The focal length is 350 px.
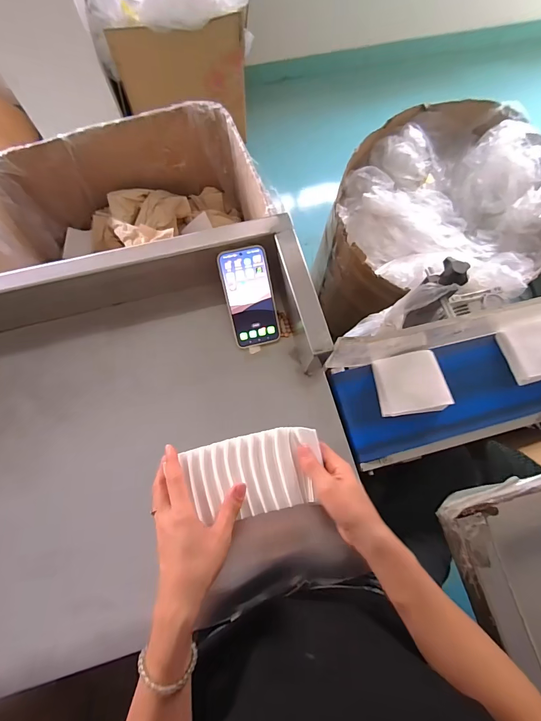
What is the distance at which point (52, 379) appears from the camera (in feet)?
1.79

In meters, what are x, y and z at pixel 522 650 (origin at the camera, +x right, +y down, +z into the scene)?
(0.283, 0.325, 0.390)

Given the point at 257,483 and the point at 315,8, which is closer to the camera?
the point at 257,483

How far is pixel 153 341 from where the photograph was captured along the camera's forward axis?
59.5 cm

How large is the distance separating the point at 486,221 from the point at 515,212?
0.10 meters

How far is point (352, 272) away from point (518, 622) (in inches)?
31.75

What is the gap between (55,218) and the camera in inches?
35.18

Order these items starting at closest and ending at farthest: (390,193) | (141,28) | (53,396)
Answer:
(53,396) → (390,193) → (141,28)

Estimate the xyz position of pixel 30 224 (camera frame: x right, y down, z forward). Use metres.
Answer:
(-0.585, -0.333, 0.847)

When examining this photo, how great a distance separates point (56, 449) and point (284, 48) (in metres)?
2.71

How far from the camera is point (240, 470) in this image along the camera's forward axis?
43.7 centimetres

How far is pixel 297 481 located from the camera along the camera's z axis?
1.442ft

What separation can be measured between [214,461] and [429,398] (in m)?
0.33

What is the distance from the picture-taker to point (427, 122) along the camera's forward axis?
106.9cm

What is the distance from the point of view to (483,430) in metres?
0.56

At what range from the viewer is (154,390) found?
22.17 inches

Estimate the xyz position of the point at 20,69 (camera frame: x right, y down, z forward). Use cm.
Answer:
(-83.2, -97.0, 115.9)

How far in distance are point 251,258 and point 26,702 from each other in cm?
129.3

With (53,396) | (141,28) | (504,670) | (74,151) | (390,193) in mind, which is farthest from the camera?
(141,28)

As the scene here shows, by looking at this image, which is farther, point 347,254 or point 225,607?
point 347,254

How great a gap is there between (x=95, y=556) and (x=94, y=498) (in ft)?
0.25

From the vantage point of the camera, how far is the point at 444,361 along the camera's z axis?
1.871 ft

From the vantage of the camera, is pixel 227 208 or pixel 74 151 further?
pixel 227 208
